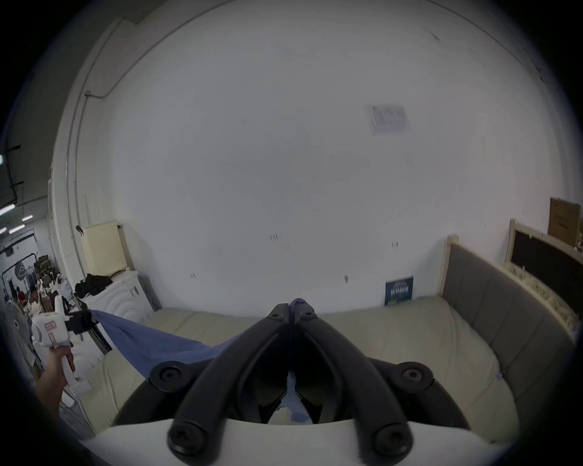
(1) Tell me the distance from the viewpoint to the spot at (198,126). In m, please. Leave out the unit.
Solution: 0.782
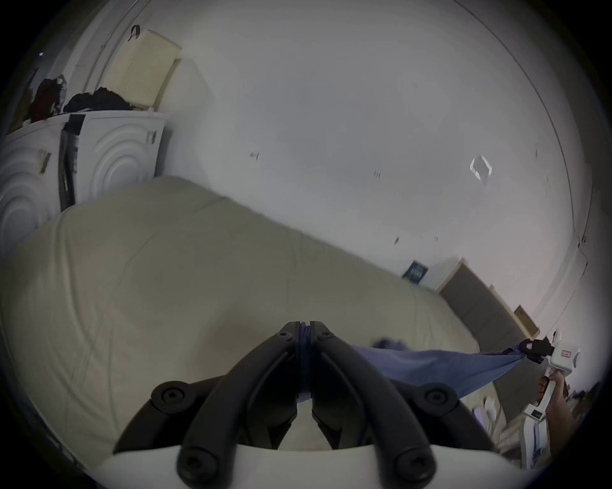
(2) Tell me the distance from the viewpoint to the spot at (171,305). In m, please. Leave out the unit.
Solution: 0.291
